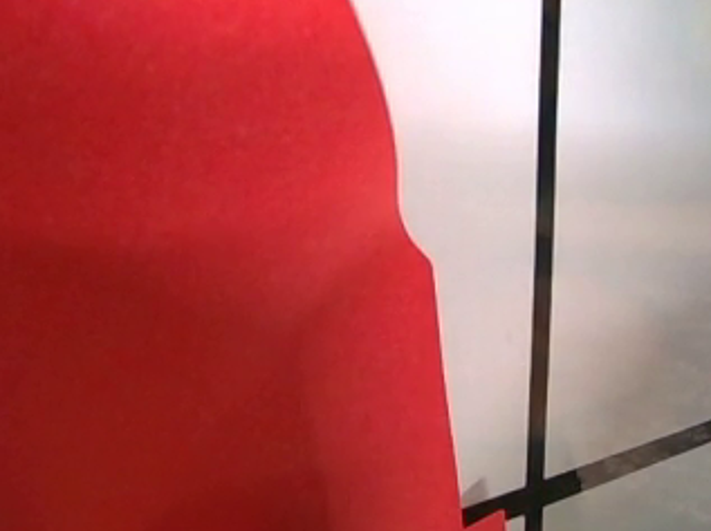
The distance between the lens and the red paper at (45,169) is 7.2 cm.
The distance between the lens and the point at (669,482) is 14.8 cm.
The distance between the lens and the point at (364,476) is 9.9 cm.
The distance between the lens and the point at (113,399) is 7.8 cm.
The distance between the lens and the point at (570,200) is 12.3 cm.
